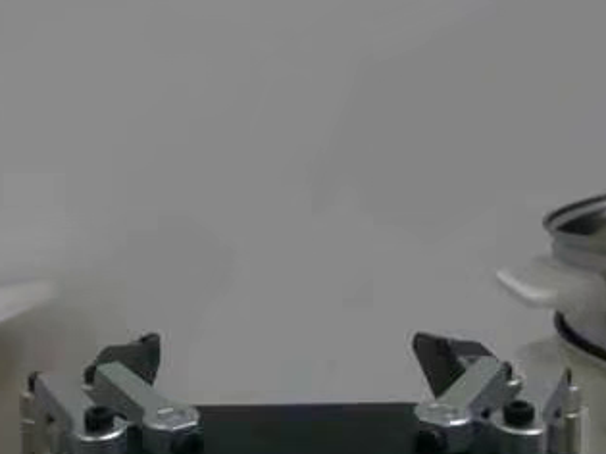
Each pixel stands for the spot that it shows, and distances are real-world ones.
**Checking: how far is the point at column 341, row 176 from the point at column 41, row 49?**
35.8 cm

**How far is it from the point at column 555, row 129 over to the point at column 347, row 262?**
24.9 cm

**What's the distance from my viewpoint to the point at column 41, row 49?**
67.1 cm

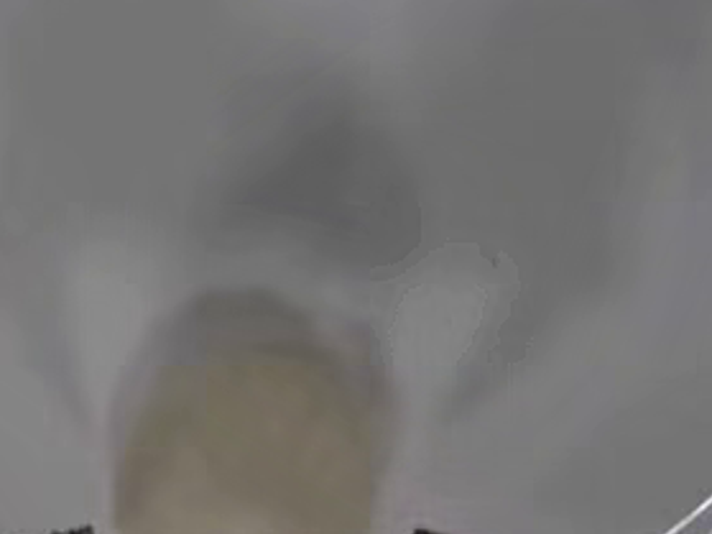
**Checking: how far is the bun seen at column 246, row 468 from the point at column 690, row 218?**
16.4 cm

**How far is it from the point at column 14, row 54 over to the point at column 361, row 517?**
17.9 cm

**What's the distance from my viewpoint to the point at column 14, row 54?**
24.1 cm

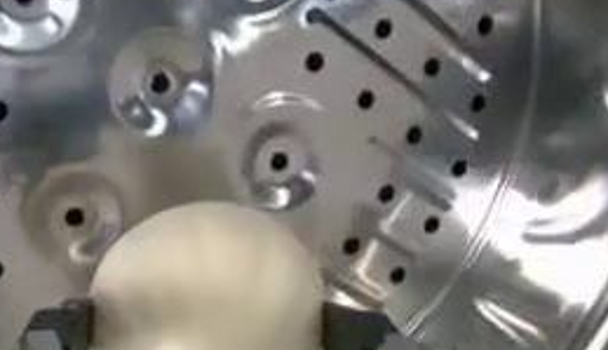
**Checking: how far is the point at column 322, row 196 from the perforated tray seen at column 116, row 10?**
10.0 cm

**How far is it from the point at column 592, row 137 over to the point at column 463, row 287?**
7.2 cm

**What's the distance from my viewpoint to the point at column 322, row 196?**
28.2 cm

